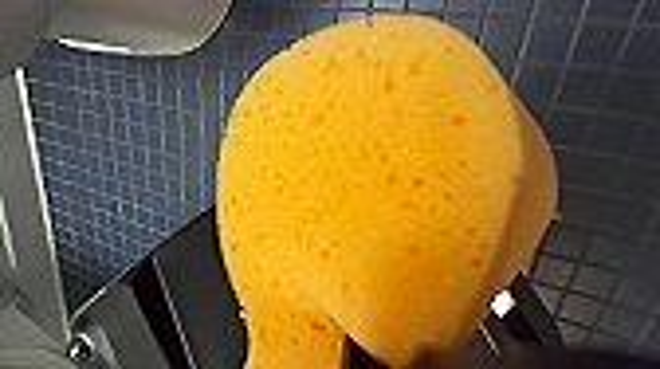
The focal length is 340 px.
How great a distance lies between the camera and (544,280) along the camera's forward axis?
518mm

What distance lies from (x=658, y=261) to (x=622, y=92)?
23.4 cm

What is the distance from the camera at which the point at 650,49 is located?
397 millimetres

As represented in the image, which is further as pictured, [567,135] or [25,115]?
[25,115]

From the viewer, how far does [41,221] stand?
101.2 centimetres

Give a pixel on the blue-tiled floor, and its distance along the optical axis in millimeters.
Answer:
[127,147], 793 millimeters

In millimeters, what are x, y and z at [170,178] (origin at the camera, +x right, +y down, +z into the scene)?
(-337, -20, 771)

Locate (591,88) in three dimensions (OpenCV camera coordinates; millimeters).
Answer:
(341, -125, 429)

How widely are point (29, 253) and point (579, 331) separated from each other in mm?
1345

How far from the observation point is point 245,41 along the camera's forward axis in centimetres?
61.1

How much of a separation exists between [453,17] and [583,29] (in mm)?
154

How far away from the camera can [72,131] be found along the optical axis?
2.794 feet

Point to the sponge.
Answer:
(383, 186)

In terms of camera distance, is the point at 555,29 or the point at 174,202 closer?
the point at 555,29

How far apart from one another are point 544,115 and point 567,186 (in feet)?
0.339

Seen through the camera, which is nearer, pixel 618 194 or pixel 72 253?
pixel 618 194

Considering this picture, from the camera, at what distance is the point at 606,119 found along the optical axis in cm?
43.2

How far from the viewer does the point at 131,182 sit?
32.39 inches

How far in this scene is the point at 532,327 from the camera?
0.332 m
